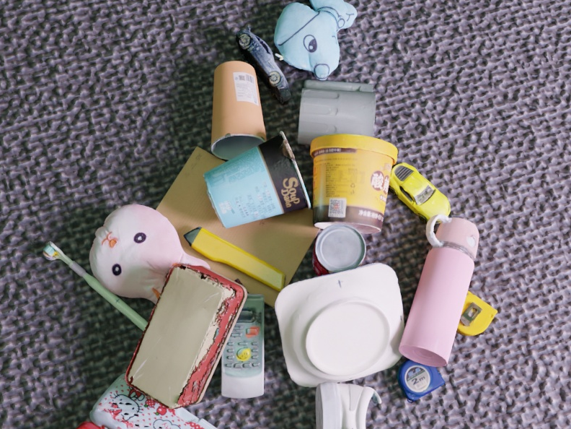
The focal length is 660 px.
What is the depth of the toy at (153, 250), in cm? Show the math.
Edges: (96, 230), (158, 299)
Actual size across the view ≈ 12.2 cm
Size in pixels = √((158 - 96)² + (299 - 230)²) = 93 px
Distance from the camera = focal length · actual size / size in pixels = 660 · 12.2 / 93 = 86.6 cm
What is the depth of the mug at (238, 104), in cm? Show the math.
Edges: (236, 60), (232, 158)
Actual size across the view ≈ 13.6 cm
Size in pixels = √((236 - 232)² + (158 - 60)²) = 98 px
Distance from the camera = focal length · actual size / size in pixels = 660 · 13.6 / 98 = 91.6 cm
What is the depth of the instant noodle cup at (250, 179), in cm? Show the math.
Edges: (211, 203), (299, 170)
Actual size across the view ≈ 12.6 cm
Size in pixels = √((299 - 211)² + (203 - 170)²) = 94 px
Distance from the camera = focal length · actual size / size in pixels = 660 · 12.6 / 94 = 88.5 cm
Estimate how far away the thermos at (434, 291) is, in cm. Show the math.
Edges: (457, 217), (423, 364)
Actual size across the view ≈ 20.1 cm
Size in pixels = √((457 - 423)² + (364 - 217)²) = 151 px
Distance from the camera = focal length · actual size / size in pixels = 660 · 20.1 / 151 = 87.9 cm
